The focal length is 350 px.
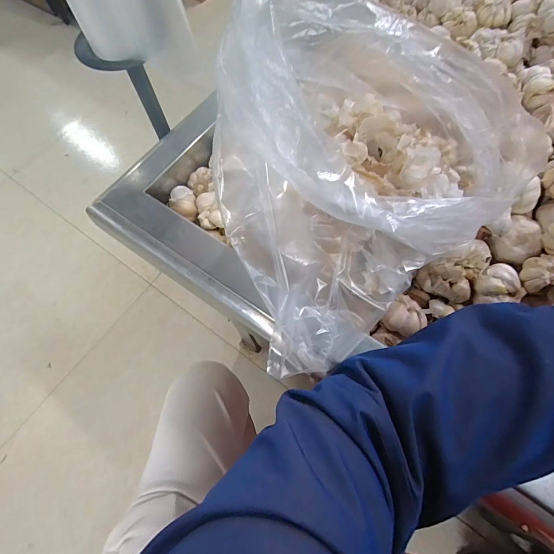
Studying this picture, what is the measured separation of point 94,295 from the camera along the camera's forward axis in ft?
3.745

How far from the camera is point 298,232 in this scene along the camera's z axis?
305mm

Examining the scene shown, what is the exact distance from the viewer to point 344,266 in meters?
0.311

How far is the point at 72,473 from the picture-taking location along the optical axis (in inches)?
37.03

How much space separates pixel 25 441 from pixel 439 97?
123.0 centimetres

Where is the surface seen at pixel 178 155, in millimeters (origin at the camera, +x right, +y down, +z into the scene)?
(-119, -148, 419)

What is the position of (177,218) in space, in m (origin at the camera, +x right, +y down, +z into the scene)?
(-0.105, -0.063, 0.370)

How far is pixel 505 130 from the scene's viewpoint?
0.981 feet

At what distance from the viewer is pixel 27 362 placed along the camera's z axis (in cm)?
105.0

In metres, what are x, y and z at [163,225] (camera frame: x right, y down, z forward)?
(-0.120, -0.056, 0.370)

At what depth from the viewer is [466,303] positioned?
33.7 cm

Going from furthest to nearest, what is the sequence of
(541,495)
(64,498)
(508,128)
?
(64,498)
(508,128)
(541,495)

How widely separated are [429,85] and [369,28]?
77mm

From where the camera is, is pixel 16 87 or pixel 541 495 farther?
pixel 16 87

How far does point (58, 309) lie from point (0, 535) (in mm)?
575

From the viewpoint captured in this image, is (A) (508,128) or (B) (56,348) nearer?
(A) (508,128)

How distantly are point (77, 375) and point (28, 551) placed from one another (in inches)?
15.83

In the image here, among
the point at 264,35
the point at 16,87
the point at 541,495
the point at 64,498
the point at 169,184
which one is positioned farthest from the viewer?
the point at 16,87

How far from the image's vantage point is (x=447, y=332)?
25.2cm

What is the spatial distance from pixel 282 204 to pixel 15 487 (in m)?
1.109

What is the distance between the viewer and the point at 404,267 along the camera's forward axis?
0.315m

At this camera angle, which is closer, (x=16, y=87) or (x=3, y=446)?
(x=3, y=446)

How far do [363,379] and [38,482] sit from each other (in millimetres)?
1073
